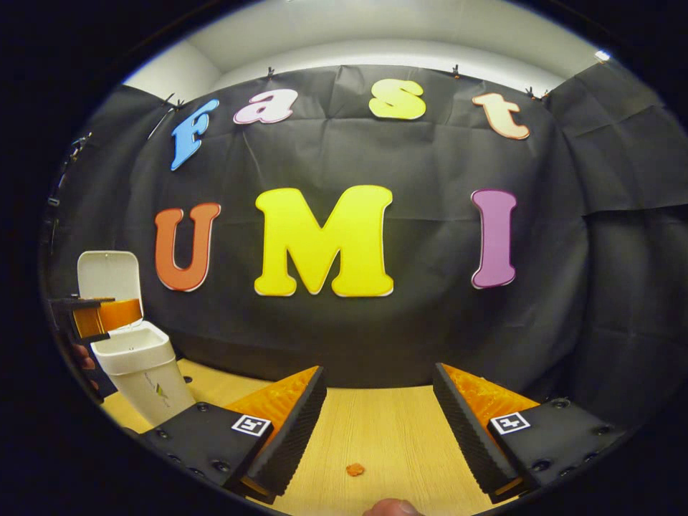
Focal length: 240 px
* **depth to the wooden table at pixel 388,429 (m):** 0.383
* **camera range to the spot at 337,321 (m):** 0.538
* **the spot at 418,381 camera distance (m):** 0.563
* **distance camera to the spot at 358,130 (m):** 0.569
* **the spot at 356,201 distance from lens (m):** 0.533
